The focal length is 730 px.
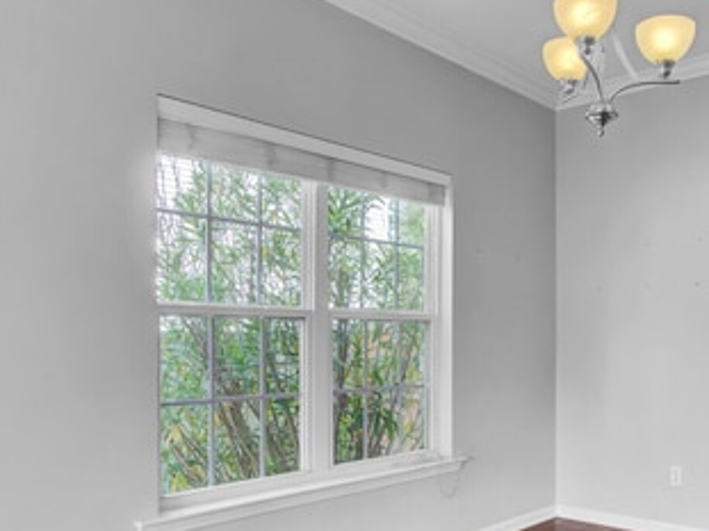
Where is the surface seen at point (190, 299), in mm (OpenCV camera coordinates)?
(-612, 143, 3016)

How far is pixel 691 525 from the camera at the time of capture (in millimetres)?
3801

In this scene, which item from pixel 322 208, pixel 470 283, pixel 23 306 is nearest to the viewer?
pixel 23 306

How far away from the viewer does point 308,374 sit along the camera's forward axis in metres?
3.36

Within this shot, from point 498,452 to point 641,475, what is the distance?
2.91ft

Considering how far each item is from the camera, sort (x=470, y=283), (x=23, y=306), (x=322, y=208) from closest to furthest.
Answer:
(x=23, y=306) → (x=322, y=208) → (x=470, y=283)

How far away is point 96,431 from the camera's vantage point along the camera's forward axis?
2.68 meters

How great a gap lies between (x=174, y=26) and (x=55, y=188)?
781 mm

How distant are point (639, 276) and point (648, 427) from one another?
91 cm

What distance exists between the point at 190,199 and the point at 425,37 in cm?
157

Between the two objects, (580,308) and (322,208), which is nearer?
(322,208)

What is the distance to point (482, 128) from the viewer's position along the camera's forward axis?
423 cm

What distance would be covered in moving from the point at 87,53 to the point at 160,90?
261mm

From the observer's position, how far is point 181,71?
301 cm

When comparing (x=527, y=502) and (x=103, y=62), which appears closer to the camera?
(x=103, y=62)

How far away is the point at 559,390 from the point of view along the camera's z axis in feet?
14.9

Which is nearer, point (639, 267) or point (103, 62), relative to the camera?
point (103, 62)

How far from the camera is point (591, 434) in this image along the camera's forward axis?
4.36 meters

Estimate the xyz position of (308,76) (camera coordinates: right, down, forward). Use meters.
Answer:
(-0.17, -0.81, 3.41)

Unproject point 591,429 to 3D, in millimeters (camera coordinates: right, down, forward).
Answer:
(1485, 1028, 4363)

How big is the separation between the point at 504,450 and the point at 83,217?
8.56 feet

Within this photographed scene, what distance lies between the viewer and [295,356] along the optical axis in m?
3.33

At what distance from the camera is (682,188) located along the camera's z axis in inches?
159
